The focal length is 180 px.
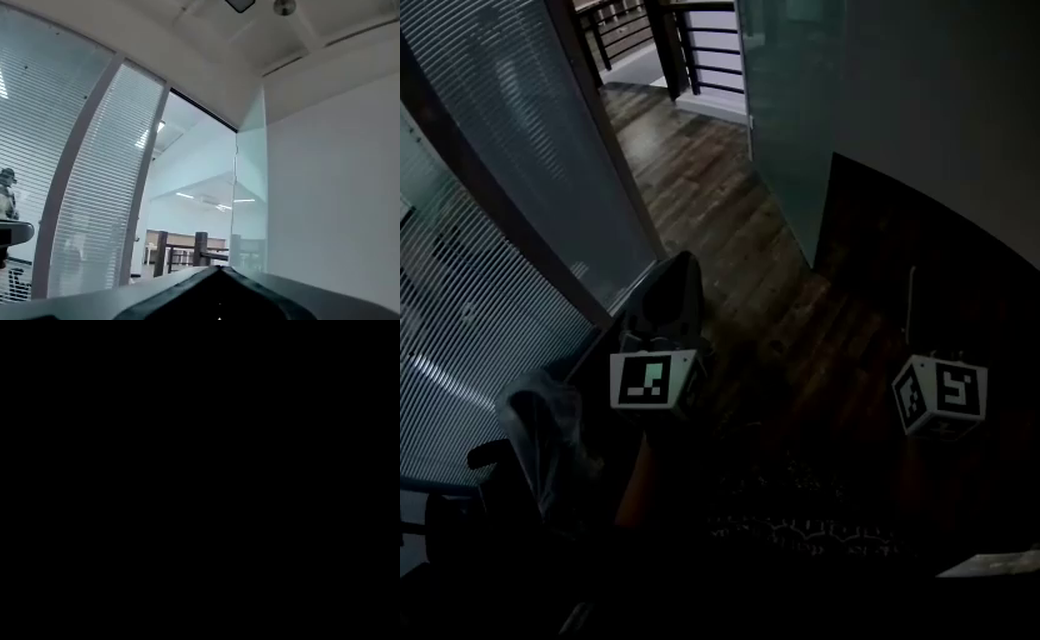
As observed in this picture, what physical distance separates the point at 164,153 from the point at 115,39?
3692 millimetres

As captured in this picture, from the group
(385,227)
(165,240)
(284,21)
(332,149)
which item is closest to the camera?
(385,227)

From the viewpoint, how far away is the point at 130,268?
92.6 cm

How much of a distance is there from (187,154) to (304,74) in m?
2.62

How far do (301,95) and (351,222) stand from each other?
156.5 centimetres

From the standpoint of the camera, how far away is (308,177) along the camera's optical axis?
1.42 metres

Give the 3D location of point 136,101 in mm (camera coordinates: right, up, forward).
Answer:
(-473, 432, 1289)

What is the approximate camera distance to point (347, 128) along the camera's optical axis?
1.26 metres

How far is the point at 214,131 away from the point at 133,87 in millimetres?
2133

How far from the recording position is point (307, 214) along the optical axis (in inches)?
51.32

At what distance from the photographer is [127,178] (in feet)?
3.59

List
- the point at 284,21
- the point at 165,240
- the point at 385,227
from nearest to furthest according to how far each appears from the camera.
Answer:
the point at 385,227 → the point at 284,21 → the point at 165,240

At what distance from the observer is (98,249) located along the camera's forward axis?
2.848 ft

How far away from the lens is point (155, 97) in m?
1.40

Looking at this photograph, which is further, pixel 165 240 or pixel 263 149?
pixel 165 240

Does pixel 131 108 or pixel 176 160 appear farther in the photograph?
pixel 176 160

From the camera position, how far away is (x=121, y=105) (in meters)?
1.20

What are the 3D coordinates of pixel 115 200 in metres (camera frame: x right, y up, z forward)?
(-0.511, -0.233, 1.014)

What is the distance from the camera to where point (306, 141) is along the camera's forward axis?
156.4cm

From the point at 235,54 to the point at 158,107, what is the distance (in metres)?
1.81

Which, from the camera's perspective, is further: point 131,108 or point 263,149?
point 131,108

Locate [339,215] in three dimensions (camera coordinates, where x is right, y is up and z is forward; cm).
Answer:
(107.5, -42.1, 108.6)

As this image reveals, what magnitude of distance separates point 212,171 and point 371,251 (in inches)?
92.73
